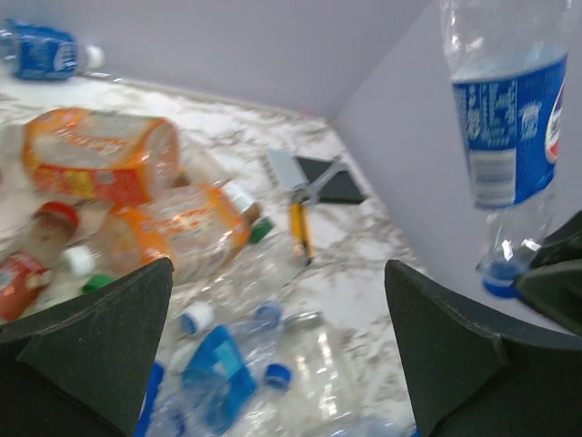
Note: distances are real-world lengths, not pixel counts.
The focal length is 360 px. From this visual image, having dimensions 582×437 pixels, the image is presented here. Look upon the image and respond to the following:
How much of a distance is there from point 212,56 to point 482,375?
68.4 cm

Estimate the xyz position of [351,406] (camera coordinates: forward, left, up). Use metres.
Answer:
(0.459, -0.075, -0.238)

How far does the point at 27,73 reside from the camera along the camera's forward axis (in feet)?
1.513

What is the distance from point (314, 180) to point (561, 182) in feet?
1.440

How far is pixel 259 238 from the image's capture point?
0.505 meters

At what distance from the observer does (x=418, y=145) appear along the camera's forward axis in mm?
808

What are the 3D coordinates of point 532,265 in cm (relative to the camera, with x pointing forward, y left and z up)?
(27.4, -18.6, -3.3)

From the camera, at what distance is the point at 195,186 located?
1.442 ft

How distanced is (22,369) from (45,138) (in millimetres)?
366

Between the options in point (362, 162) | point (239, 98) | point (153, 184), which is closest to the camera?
point (153, 184)

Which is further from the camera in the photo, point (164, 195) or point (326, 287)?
point (326, 287)

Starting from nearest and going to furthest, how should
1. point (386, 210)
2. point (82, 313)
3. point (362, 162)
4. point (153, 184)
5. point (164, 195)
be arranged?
1. point (82, 313)
2. point (153, 184)
3. point (164, 195)
4. point (386, 210)
5. point (362, 162)

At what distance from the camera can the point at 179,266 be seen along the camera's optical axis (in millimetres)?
369

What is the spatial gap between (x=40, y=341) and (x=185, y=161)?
1.536 ft

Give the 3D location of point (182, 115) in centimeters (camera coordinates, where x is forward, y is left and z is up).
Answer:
(61.7, 19.4, 18.7)

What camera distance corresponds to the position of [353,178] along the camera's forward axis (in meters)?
0.774

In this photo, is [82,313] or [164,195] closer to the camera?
[82,313]

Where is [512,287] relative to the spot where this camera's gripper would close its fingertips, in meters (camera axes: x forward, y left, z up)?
(0.108, -0.166, -0.028)

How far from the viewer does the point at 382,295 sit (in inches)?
24.90

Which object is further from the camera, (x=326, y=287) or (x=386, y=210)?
(x=386, y=210)

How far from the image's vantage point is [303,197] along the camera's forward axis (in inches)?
24.79

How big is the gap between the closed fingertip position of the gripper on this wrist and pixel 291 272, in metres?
0.396

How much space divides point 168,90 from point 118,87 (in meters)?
0.092

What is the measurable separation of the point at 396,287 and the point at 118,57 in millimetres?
610

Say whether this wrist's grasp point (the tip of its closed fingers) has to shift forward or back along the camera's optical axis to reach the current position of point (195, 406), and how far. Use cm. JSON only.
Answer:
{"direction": "forward", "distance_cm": 16.3}

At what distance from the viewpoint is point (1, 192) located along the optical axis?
1.222 ft

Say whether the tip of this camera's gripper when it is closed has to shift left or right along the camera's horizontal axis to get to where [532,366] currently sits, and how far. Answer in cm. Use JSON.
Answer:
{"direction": "right", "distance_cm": 4.6}
